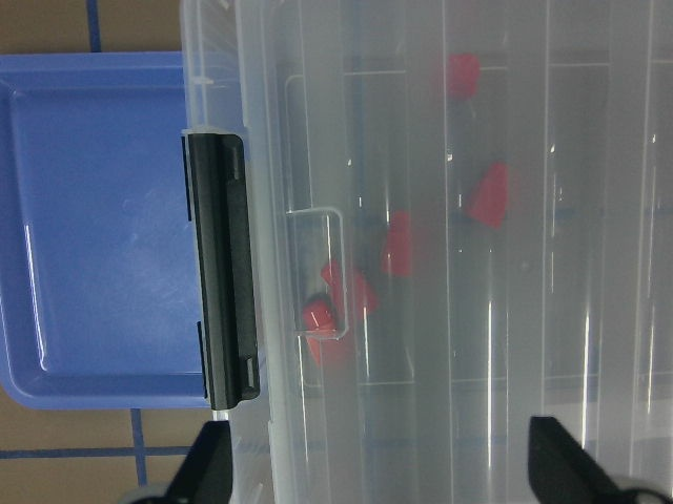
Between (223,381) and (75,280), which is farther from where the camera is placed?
(75,280)

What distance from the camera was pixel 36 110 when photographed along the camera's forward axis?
0.45 m

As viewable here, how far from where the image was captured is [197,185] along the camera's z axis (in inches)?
11.46

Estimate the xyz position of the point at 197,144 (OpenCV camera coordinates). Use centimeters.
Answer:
(-8.4, -6.5, 28.8)

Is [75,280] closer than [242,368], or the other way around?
[242,368]

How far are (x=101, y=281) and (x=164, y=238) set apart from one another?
7.7 cm

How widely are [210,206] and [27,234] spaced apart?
28.3 centimetres

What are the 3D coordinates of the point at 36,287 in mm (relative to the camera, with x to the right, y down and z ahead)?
(-298, 33, 478)

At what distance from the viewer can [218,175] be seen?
29.5 centimetres

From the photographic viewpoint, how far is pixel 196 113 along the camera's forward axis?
29.3 cm

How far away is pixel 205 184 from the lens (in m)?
0.29

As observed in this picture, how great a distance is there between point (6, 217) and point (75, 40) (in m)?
0.18

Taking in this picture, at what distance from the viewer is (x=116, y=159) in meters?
0.46

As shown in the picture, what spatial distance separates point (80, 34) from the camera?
44.1 centimetres

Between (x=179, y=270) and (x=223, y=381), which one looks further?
(x=179, y=270)

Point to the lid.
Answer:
[489,193]

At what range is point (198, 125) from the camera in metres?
0.29

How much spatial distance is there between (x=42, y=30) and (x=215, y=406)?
1.246 ft
